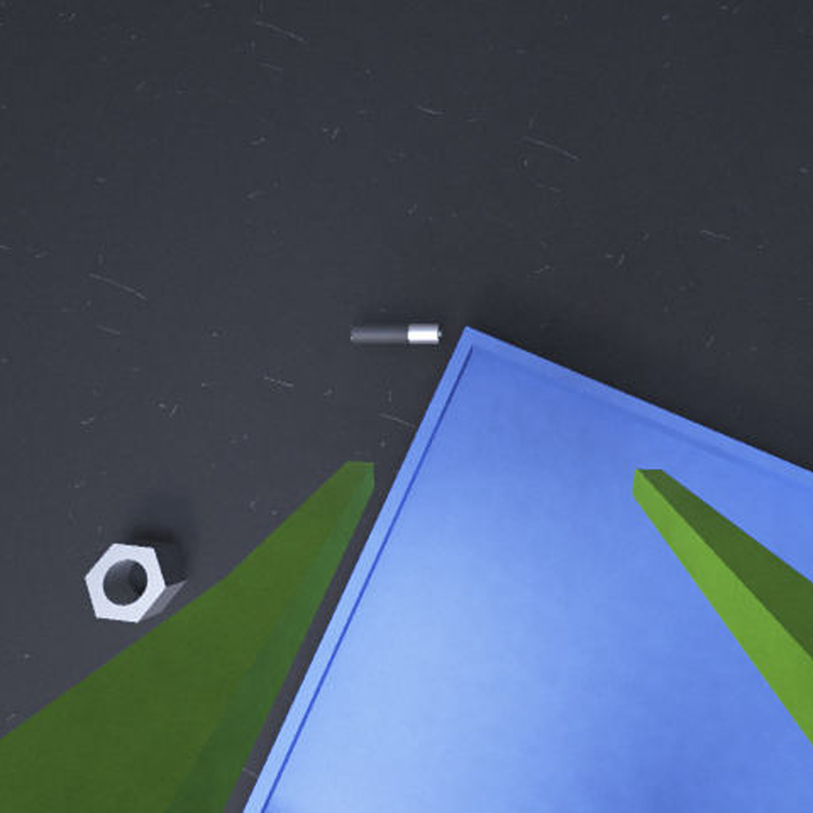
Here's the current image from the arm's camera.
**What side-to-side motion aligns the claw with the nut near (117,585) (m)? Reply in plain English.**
About 0.18 metres left.

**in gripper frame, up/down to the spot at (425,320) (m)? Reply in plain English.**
You need 0.03 metres up.

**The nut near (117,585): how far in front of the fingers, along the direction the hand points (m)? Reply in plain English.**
0.07 metres along the approach axis.

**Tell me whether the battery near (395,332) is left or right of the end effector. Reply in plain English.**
Left!

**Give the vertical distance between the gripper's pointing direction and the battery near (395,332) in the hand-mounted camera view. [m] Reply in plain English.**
0.03 metres up.

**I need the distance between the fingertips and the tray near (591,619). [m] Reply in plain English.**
The gap is 0.13 metres.

